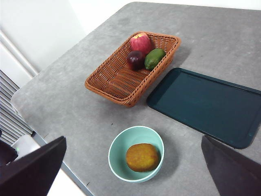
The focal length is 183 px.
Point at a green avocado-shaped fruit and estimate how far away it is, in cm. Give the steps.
Pixel: (154, 58)
Opposite edges: (145, 67), (161, 48)
Apparent size = √((161 − 145)² + (67 − 48)²) = 25 px
Actual size ≈ 7.7 cm
Depth = focal length × actual size ÷ apparent size = 183 × 7.7 ÷ 25 = 56.4 cm
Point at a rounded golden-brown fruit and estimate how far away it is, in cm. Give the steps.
Pixel: (142, 156)
Opposite edges: (142, 143), (142, 171)
Apparent size = 171 − 143 = 28 px
Actual size ≈ 5.7 cm
Depth = focal length × actual size ÷ apparent size = 183 × 5.7 ÷ 28 = 37.3 cm
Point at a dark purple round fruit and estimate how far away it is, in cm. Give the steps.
Pixel: (135, 60)
Opposite edges: (135, 50), (135, 70)
Apparent size = 70 − 50 = 20 px
Actual size ≈ 6.1 cm
Depth = focal length × actual size ÷ apparent size = 183 × 6.1 ÷ 20 = 55.8 cm
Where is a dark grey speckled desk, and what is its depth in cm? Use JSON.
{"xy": [82, 102], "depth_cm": 60.5}
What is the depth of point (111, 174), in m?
0.43
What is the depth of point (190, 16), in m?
0.75
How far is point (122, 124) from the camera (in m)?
0.50
